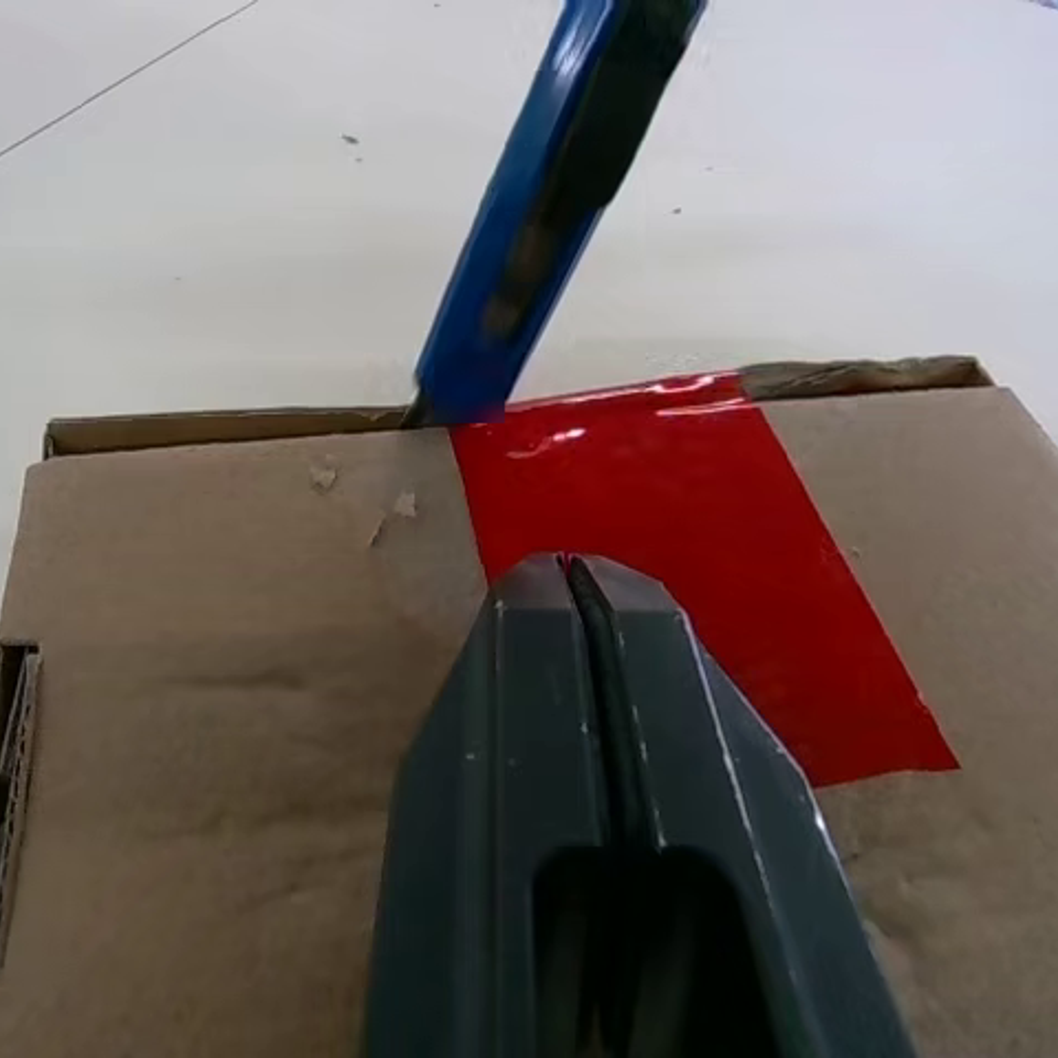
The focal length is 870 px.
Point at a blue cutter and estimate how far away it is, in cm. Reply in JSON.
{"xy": [616, 49], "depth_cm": 9.3}
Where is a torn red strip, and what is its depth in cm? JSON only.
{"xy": [668, 479], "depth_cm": 12.1}
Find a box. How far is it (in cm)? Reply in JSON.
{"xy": [243, 589], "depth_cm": 10.3}
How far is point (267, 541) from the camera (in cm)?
10.7
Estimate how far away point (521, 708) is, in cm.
6.5
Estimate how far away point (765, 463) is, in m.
0.12
